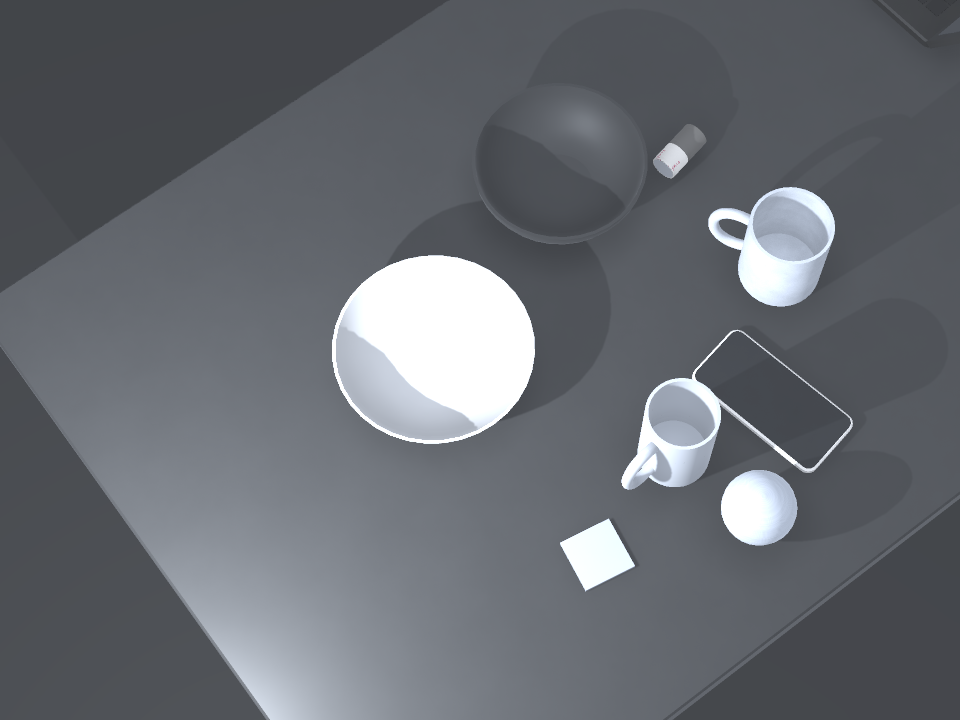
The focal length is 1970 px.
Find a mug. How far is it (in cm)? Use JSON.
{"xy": [785, 237], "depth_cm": 187.1}
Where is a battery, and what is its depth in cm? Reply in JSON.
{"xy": [679, 151], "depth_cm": 188.3}
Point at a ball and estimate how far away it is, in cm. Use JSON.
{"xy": [759, 507], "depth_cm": 170.9}
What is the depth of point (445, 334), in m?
1.839
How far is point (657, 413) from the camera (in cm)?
177.3
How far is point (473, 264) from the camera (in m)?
1.806
